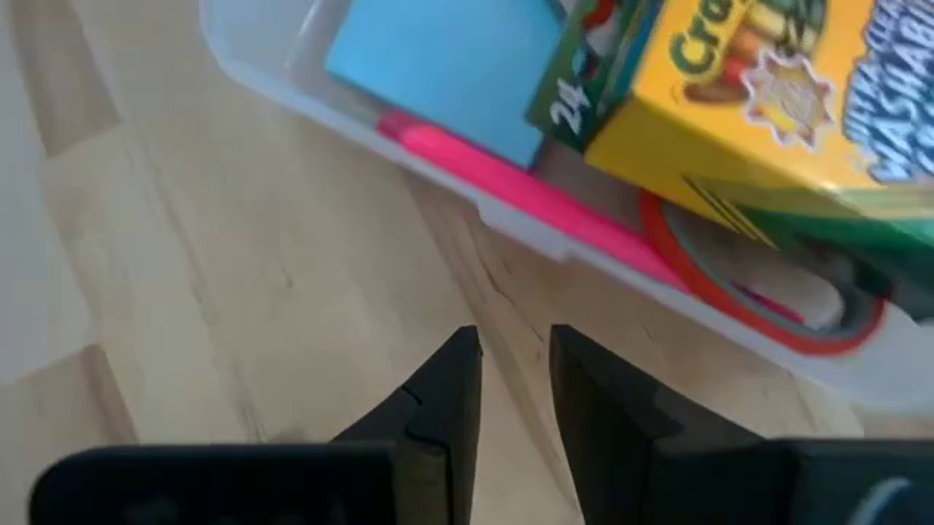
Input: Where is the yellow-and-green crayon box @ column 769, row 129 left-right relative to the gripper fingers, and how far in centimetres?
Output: 4.4 cm right
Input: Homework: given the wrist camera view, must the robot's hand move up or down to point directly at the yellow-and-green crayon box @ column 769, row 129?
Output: Up
